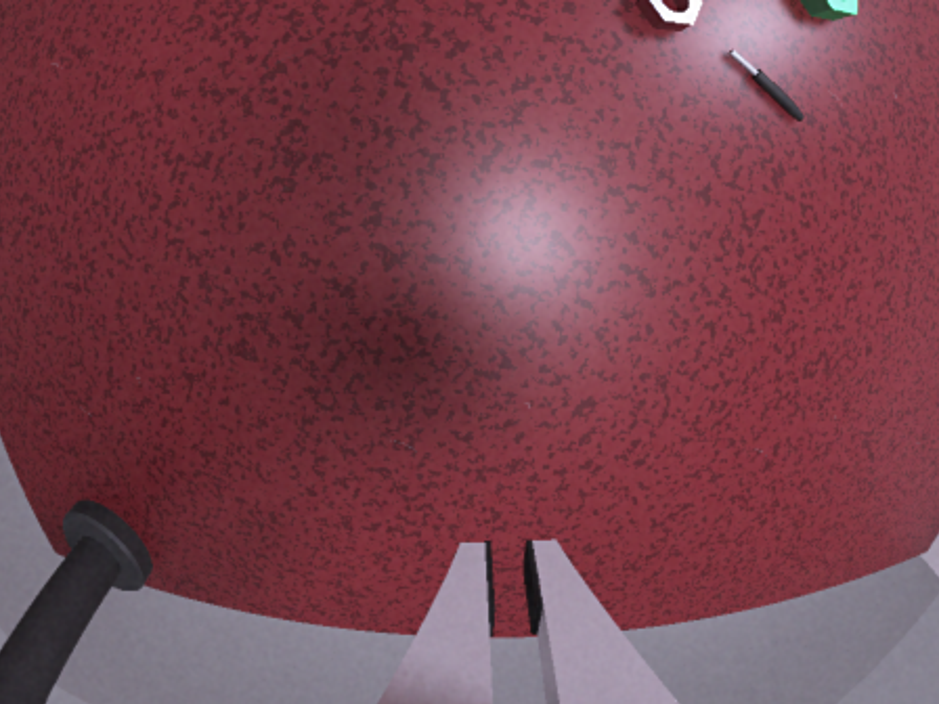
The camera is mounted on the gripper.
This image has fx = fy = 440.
Prompt: Would the gripper have to move left or right to meet the nut at (x=665, y=17)?
Response: Right.

Prompt: Along the viewing direction, how far away is the nut at (x=665, y=17) (centimeters)? No need to be exact.
Response: Approximately 14 centimetres.

Prompt: Along the gripper's axis, how far is the plug at (x=770, y=89) ahead of the jaws (centimeters)? No need to be exact.
Response: Approximately 12 centimetres.

Prompt: Would moving the gripper 20 centimetres in its pointing direction leave it still before pixel (x=489, y=462)?
Response: No.

Prompt: hmm, pixel (x=363, y=128)... left of my hand or right?
Response: Left.

Prompt: does the gripper's pointing line pass within 2 centimetres of pixel (x=489, y=462)
Response: No.

